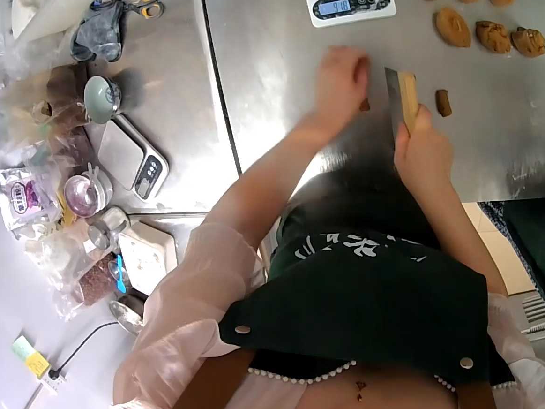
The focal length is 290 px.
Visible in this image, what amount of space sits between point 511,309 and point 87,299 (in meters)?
2.073

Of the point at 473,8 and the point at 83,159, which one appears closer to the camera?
the point at 473,8

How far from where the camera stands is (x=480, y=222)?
1206 millimetres

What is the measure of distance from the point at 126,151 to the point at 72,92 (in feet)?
0.670

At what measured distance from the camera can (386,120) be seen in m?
0.452

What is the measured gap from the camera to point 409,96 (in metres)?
0.314

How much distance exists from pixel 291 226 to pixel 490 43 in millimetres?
467

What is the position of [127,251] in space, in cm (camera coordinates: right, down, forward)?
(-39.4, 12.5, 70.2)

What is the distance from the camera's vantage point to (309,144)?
36.5 centimetres

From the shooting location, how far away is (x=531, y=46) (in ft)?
0.842

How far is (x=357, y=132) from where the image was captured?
483 mm

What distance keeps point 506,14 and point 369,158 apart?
1.222 feet

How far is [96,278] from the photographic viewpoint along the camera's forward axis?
0.796 meters

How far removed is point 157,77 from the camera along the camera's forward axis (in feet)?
1.709

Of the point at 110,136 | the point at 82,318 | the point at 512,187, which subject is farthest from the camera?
the point at 82,318

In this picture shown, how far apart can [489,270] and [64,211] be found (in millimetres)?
925

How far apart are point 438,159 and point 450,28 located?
21.2 centimetres

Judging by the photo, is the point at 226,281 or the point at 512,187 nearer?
the point at 226,281

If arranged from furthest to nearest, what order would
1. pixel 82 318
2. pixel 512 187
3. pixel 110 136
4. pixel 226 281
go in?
pixel 82 318 > pixel 110 136 > pixel 512 187 > pixel 226 281

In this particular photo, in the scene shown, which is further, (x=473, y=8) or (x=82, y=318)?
(x=82, y=318)

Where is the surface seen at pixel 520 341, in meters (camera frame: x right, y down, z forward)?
(0.266, 0.155, 0.199)

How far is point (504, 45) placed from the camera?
10.94 inches

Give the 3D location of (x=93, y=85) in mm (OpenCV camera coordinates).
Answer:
(-413, -264, 521)
